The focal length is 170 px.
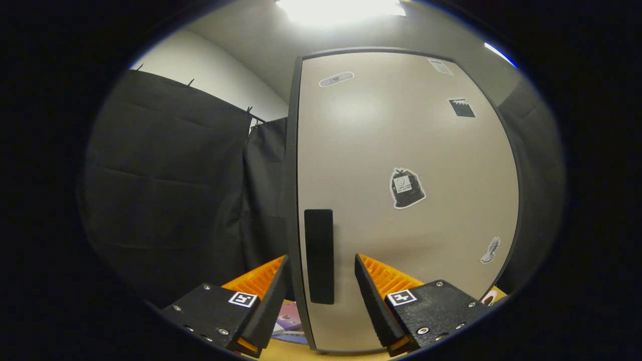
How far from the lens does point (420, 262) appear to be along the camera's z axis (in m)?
0.16

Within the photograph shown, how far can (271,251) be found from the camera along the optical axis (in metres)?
0.93

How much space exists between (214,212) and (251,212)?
0.27m

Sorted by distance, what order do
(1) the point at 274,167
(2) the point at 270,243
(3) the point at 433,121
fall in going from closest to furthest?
1. (3) the point at 433,121
2. (2) the point at 270,243
3. (1) the point at 274,167

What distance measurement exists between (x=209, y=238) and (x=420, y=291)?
1.15 meters

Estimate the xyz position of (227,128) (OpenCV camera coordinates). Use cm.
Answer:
(-83.6, -56.7, 117.6)

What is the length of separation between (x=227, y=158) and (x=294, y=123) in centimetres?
117.0

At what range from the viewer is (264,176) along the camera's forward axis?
3.745ft

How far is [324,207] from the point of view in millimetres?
202

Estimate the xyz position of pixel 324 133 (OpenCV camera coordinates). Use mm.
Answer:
(4, -81, 216)

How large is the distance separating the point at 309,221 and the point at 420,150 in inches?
6.76

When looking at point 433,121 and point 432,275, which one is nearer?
point 432,275

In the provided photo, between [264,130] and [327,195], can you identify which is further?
[264,130]

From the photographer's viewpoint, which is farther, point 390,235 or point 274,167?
point 274,167

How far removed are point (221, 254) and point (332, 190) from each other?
110.0 centimetres

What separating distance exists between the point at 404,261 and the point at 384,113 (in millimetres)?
229

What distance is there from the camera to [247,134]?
4.588ft

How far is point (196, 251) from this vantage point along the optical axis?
2.260 feet

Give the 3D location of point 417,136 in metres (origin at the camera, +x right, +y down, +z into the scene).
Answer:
(0.128, -0.073, 0.179)

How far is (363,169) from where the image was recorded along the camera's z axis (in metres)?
0.19

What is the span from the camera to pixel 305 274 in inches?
7.53

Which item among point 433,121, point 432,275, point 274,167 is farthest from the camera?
point 274,167

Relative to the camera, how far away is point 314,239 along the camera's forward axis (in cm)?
17.1
